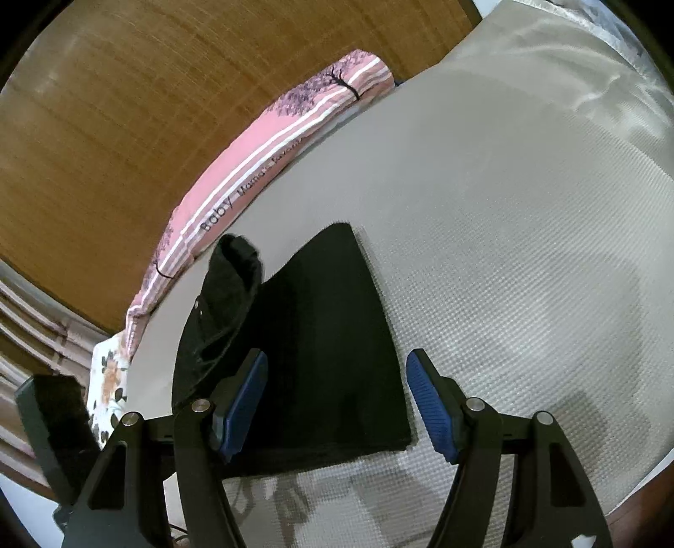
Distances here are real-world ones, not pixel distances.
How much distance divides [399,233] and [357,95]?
0.333m

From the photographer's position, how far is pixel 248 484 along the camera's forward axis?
0.196m

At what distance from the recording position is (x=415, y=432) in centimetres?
14.5

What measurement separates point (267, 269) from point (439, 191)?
0.231 metres

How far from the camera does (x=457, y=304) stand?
16.9cm

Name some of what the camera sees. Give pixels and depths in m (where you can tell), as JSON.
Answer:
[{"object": "bed cover", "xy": [526, 235], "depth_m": 0.153}, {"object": "wooden headboard", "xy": [127, 105]}]

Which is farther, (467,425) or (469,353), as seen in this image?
(469,353)

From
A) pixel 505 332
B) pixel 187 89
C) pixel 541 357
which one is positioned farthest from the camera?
pixel 187 89

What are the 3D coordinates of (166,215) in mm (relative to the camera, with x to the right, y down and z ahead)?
(-511, -217, 647)

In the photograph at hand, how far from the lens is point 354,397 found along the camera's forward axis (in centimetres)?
17.1

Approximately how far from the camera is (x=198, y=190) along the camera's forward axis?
0.481 m

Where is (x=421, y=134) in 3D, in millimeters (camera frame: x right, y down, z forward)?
(110, -193, 277)

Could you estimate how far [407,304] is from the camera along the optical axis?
0.193m

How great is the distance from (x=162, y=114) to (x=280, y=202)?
43.0 cm

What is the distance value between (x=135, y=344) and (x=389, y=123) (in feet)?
3.076

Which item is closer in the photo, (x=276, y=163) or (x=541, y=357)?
(x=541, y=357)

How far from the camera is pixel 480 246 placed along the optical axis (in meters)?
0.174

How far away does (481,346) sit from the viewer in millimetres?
145
